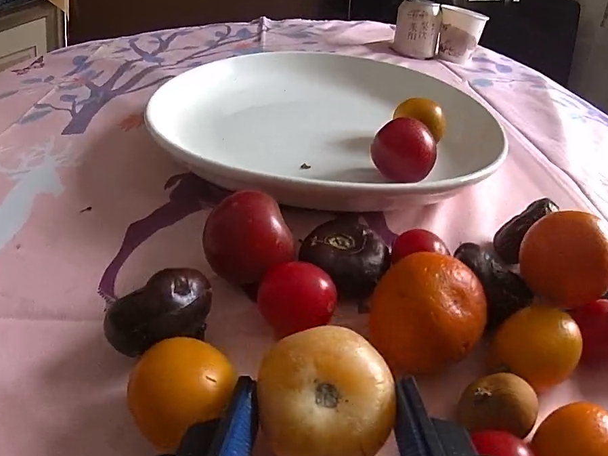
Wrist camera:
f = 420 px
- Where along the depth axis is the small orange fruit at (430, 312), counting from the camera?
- 5.5 inches
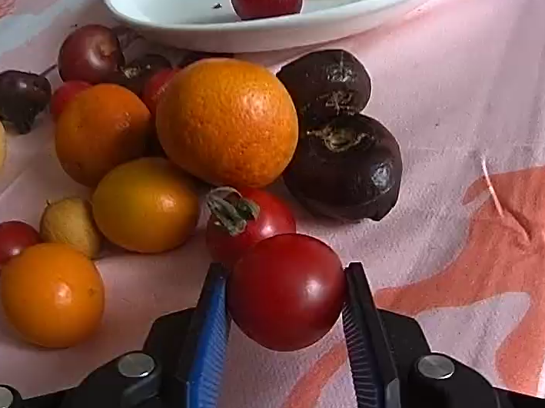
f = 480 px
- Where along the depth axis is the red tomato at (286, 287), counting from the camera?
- 4.3 inches
